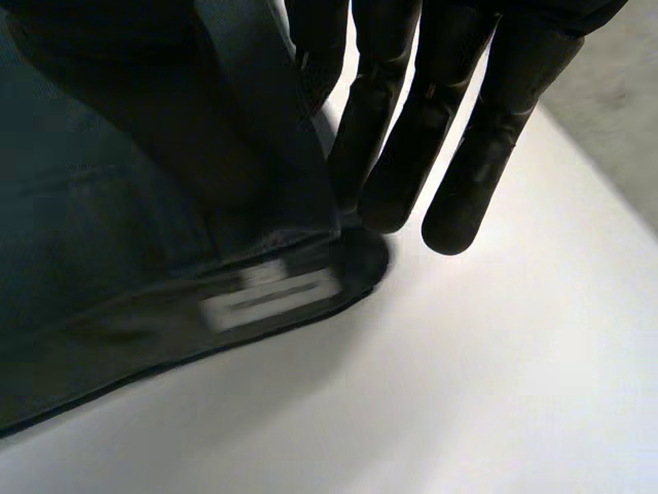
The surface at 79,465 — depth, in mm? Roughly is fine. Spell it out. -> two hundred nine millimetres
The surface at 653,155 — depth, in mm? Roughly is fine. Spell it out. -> five hundred ten millimetres
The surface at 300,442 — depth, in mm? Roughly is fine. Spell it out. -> two hundred fifty-two millimetres
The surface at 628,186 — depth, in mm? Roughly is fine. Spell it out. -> five hundred thirty-eight millimetres
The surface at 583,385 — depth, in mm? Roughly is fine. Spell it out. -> three hundred fifty-seven millimetres
